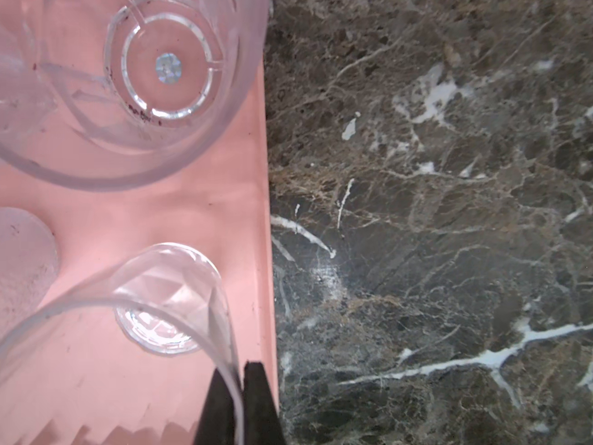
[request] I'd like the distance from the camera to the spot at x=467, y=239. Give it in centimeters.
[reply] About 20.3 centimeters
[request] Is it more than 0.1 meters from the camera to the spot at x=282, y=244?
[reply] Yes
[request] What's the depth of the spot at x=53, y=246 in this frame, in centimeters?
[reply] About 15.2 centimeters
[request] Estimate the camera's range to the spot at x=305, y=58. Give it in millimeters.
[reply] About 158 millimeters
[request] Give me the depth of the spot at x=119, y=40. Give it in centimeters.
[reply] About 13.4 centimeters
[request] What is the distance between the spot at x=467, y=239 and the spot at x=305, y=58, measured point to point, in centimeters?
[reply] About 13.6 centimeters
